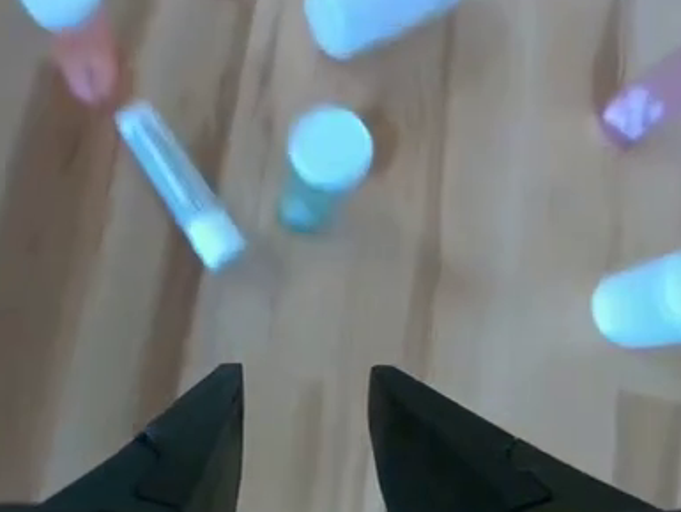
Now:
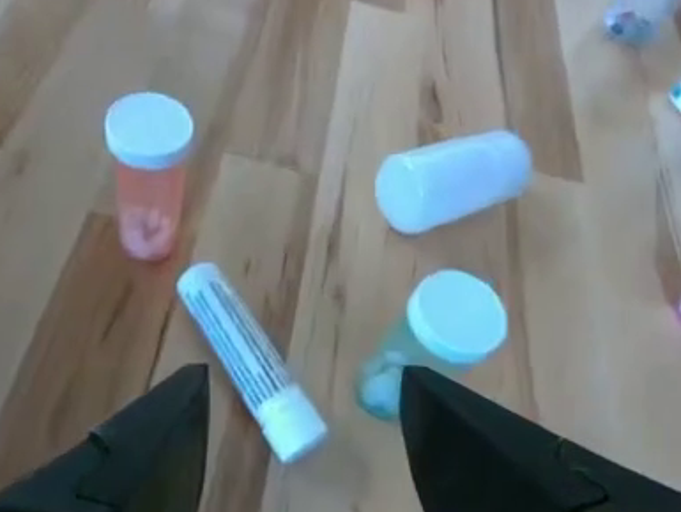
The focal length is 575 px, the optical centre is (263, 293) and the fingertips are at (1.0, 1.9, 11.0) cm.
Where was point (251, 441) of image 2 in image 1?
[185, 251]
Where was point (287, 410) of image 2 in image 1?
[211, 229]
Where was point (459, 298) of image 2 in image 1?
[332, 135]
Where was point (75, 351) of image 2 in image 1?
[40, 186]
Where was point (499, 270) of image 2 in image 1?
[428, 88]
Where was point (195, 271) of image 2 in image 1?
[131, 113]
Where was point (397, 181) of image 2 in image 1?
[321, 6]
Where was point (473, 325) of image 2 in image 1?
[340, 159]
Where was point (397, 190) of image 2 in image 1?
[322, 15]
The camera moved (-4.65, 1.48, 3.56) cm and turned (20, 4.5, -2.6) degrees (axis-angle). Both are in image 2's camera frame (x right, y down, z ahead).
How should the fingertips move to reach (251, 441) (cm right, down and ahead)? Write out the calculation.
In image 1: (185, 251)
Lens distortion: small
With the camera's turn undone = (185, 251) rotated by (-20, -4.5, 2.6) degrees = (132, 452)
Shift in x = 132 - 251 = -119 px
Pixels from centre = 132 - 263 = -131 px
Depth = (focal length · move right - pixels from centre · move ahead) / shift = (575 · (-4.65) - (-131) · 3.56) / (-119) = (-2673.75 - (-466.36)) / (-119) = -2207.39 / (-119) = 18.5 cm
Right of the camera = (x - centre x) · depth / focal length = (251 - 263) · 18.5 / 575 = -0.4 cm
Down from the camera = (y - centre y) · depth / focal length = (441 - 293) · 18.5 / 575 = 4.8 cm
From the fingertips = (right, down, depth) - fingertips = (-0.4, 4.8, 18.5) - (1.0, 1.9, 11.0) = (-1.4, 2.9, 7.5) cm
Between the fingers? no
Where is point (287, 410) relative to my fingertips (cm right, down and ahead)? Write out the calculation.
In image 1: (211, 229)
Lens distortion: small
With the camera's turn undone = (211, 229) rotated by (-20, -4.5, 2.6) degrees = (161, 430)
Shift in x = 161 - 287 = -126 px
Pixels from centre = 161 - 263 = -102 px
Depth = (focal length · move right - pixels from centre · move ahead) / shift = (575 · (-4.65) - (-102) · 3.56) / (-126) = (-2673.75 - (-363.12)) / (-126) = -2310.63 / (-126) = 18.3 cm
Right of the camera = (x - centre x) · depth / focal length = (287 - 263) · 18.3 / 575 = 0.8 cm
Down from the camera = (y - centre y) · depth / focal length = (410 - 293) · 18.3 / 575 = 3.7 cm
From the fingertips = (right, down, depth) - fingertips = (0.8, 3.7, 18.3) - (1.0, 1.9, 11.0) = (-0.2, 1.8, 7.3) cm
Between the fingers? no
